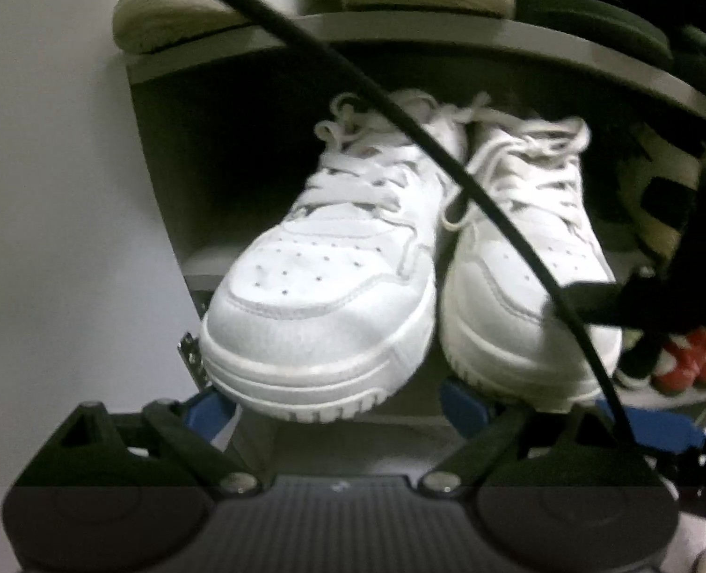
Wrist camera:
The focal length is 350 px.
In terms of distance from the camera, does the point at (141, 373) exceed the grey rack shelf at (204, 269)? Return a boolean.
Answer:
False
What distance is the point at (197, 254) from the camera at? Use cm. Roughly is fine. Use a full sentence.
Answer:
In this image, the depth of the point at (197, 254) is roughly 27 centimetres.
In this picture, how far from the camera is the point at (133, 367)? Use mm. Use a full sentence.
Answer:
In this image, the depth of the point at (133, 367) is roughly 204 millimetres.
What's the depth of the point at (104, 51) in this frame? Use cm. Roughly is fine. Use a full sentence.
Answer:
The point at (104, 51) is at a depth of 14 centimetres.
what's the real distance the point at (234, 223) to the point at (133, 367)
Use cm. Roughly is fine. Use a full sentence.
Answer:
The Euclidean distance from the point at (234, 223) to the point at (133, 367) measures 15 centimetres.
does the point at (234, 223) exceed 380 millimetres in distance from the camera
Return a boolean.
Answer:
False
